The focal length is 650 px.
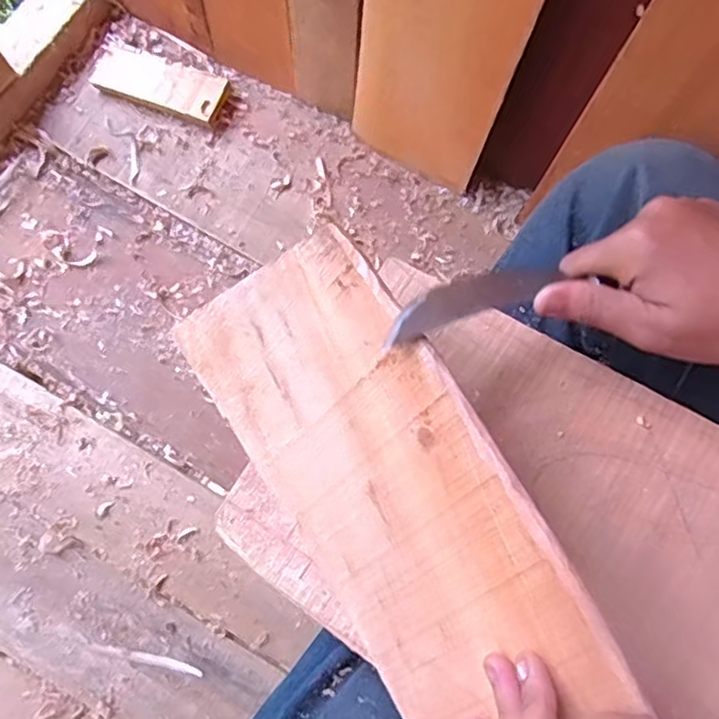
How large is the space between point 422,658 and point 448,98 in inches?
15.07

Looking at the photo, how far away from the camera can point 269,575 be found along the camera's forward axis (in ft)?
1.158

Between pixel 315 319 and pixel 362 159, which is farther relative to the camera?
pixel 362 159

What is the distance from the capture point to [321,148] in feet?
1.946

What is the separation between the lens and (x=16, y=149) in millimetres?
582

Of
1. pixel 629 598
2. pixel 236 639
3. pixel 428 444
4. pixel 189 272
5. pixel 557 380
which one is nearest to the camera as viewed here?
pixel 428 444

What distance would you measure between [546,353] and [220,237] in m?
0.322

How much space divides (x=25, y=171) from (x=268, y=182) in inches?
8.56

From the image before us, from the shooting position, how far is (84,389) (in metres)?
0.538

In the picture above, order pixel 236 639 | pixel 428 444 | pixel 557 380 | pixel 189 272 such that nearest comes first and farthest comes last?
pixel 428 444 → pixel 557 380 → pixel 236 639 → pixel 189 272

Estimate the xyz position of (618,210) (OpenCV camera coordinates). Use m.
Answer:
(0.152, -0.088, 0.380)

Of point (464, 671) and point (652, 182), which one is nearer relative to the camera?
point (464, 671)

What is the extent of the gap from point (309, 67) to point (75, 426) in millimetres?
359

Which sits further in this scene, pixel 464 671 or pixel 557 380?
pixel 557 380

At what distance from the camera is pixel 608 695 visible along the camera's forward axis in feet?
0.866

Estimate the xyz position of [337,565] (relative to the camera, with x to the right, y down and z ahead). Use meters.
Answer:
(-0.011, 0.105, 0.331)

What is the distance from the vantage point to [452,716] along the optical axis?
302 millimetres

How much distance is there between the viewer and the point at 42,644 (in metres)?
0.487

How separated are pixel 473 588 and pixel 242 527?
0.454 feet

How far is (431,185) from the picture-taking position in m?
0.588

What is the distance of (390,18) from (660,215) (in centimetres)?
25.6

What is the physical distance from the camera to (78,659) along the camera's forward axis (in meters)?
0.485

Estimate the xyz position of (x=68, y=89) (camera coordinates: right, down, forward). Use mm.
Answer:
(-268, -249, 597)
